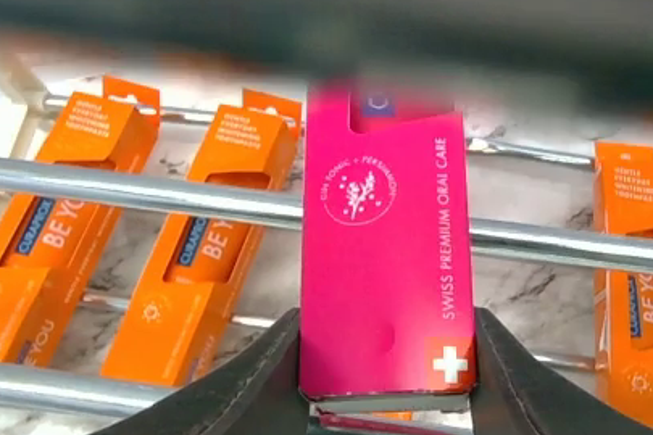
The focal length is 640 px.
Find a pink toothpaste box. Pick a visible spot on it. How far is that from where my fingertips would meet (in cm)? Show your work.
Where the fingertips would meet: at (389, 321), depth ≈ 14.9 cm
Pink toothpaste box: at (387, 323), depth ≈ 12.5 cm
Ahead = object depth − fingertip depth = 12.5 − 14.9 = -2.4 cm
Right of the fingertips ≈ 0.1 cm
Down from the fingertips ≈ -0.3 cm
Straight-line distance = √(ahead² + right² + down²) = √((-2.4)² + 0.1² + (-0.3)²) = 2.4 cm
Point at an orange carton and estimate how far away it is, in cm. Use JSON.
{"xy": [12, 313], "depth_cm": 29.4}
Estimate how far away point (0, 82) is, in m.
0.350
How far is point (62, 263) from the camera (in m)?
0.315
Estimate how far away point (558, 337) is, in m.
0.360
